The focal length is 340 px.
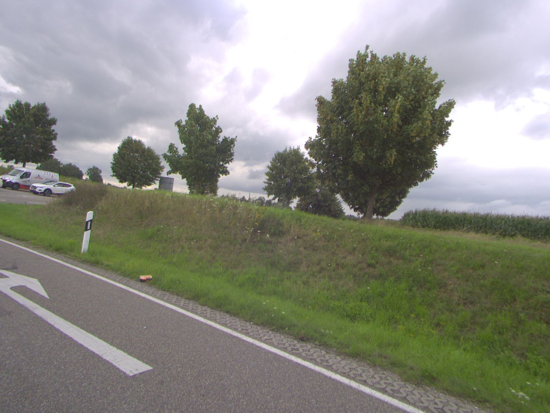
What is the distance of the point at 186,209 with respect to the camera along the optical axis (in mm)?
12203

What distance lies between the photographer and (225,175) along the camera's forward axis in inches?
878

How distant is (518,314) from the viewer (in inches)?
214

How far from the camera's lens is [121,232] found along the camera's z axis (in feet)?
38.1

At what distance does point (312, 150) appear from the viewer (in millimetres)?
20726

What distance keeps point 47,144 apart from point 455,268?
173ft

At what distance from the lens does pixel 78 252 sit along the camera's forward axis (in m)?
8.01

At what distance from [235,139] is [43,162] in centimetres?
3916

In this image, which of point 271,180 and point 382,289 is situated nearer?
point 382,289

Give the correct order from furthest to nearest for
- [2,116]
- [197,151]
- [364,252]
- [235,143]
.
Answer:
[2,116] > [235,143] > [197,151] > [364,252]

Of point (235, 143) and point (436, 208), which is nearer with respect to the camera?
point (235, 143)

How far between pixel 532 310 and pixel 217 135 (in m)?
18.8

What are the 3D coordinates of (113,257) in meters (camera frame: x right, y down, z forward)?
(-3.84, 1.17, 7.96)

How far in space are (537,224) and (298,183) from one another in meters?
25.7

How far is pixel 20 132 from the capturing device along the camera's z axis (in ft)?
145

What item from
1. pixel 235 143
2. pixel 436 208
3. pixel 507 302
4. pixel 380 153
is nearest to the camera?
pixel 507 302

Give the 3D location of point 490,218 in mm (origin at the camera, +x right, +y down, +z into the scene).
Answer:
(14285, 754, 22814)

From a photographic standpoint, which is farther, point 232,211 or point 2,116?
point 2,116

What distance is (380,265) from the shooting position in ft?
23.6

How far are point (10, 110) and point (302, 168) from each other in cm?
3918

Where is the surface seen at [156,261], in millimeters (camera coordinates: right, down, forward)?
(-3191, 1415, 9053)

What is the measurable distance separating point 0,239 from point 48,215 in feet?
20.9

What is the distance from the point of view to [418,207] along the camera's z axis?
1139 inches
